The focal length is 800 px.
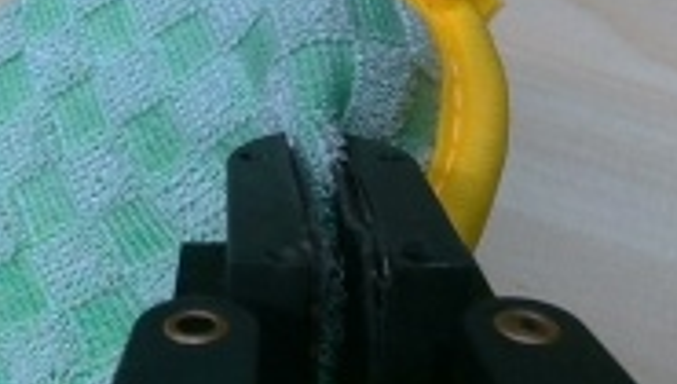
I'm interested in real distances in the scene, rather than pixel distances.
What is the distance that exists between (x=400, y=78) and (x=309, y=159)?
0.088 ft

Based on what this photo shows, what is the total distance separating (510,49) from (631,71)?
0.031 meters

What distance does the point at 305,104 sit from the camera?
113 mm

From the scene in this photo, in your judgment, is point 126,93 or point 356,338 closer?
point 356,338

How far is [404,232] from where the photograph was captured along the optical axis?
0.083m

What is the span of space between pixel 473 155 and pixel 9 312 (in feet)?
0.261

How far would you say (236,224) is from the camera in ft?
0.276

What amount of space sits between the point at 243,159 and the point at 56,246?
4.4 cm

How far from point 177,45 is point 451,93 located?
4.9cm

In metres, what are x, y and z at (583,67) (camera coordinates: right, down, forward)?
(0.064, -0.033, 0.219)

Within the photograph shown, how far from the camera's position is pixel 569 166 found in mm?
209

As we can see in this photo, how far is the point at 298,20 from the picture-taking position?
120 mm

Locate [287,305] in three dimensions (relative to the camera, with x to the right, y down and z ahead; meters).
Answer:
(-0.005, 0.011, 0.078)

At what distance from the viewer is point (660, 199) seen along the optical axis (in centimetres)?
20.2

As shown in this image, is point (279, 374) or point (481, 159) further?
point (481, 159)

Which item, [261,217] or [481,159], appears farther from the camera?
[481,159]

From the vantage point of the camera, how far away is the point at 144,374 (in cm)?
6.5

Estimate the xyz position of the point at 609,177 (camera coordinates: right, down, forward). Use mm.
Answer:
(66, -4, 207)

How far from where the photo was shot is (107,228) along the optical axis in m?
0.122

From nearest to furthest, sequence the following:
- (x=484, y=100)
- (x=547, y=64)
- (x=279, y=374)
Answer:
(x=279, y=374)
(x=484, y=100)
(x=547, y=64)

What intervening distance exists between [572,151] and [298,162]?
0.403 feet

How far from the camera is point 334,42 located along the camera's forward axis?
0.116m

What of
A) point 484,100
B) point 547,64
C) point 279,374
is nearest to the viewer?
point 279,374
